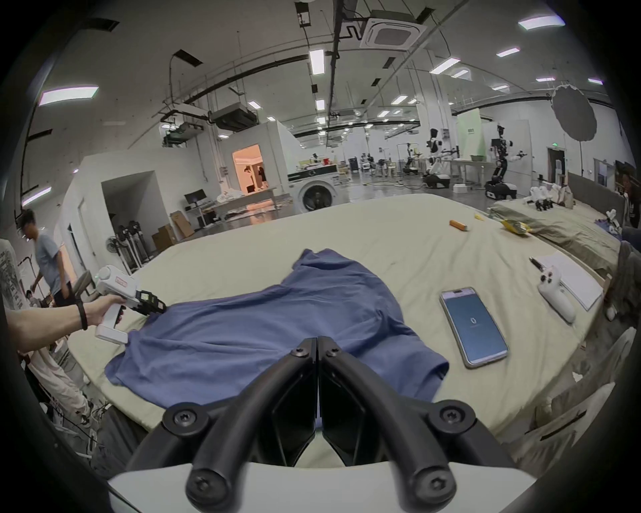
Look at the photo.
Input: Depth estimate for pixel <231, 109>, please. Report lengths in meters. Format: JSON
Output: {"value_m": 4.20}
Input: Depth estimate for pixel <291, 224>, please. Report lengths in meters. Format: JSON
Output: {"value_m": 0.97}
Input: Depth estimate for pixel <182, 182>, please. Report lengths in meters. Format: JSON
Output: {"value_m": 4.90}
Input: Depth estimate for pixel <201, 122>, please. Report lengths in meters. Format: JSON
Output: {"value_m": 4.71}
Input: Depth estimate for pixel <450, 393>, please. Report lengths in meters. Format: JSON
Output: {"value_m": 0.15}
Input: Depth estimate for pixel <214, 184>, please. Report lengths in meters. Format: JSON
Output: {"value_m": 5.88}
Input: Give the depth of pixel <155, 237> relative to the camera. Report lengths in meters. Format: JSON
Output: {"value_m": 4.39}
